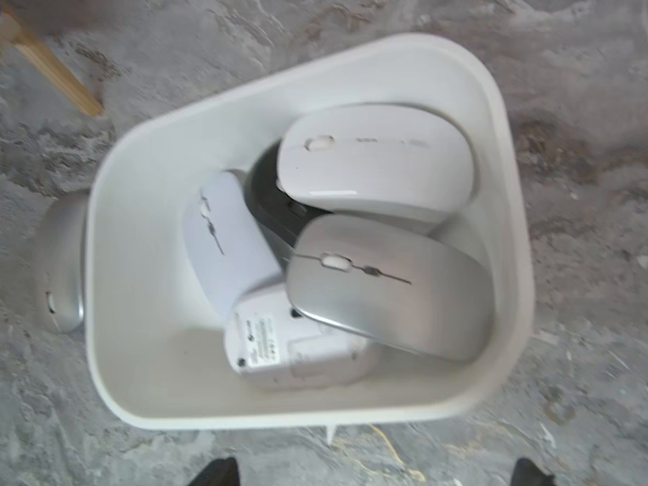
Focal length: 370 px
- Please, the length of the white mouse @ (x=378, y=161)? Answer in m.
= 0.111
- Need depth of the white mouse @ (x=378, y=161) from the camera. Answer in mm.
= 194
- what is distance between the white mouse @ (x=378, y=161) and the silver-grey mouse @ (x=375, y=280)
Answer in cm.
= 5.9
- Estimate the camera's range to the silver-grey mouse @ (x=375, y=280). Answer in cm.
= 18.4
